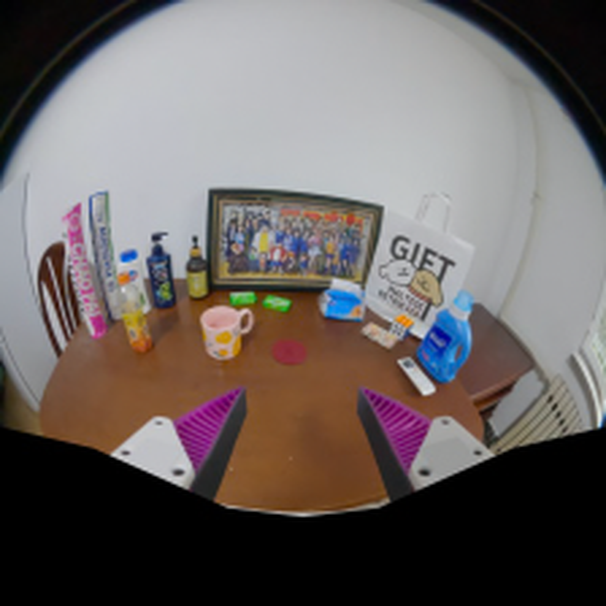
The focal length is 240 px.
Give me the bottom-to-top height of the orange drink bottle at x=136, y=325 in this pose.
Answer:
about 208 mm
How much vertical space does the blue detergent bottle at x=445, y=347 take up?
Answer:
about 210 mm
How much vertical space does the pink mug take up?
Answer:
about 96 mm
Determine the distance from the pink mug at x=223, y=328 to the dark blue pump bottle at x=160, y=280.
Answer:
about 305 mm
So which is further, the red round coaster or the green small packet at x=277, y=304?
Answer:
the green small packet
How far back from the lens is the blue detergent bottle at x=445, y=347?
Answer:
about 538 mm
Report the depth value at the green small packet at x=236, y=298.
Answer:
about 741 mm
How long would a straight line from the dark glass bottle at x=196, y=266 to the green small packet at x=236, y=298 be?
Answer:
about 168 mm
